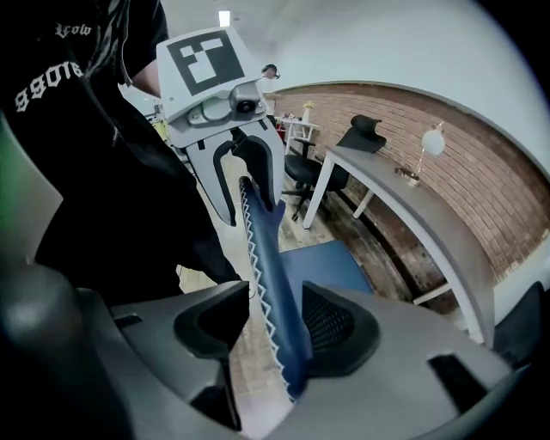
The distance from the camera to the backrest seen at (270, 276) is 0.08 meters.
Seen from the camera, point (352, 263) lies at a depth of 0.53 meters.
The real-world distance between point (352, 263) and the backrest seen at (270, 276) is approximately 0.60 meters.
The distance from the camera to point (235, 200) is 1.37 meters.
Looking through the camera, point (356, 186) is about 1.37 meters away.
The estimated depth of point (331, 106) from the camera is 1.41 meters.
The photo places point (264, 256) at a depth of 0.09 meters.
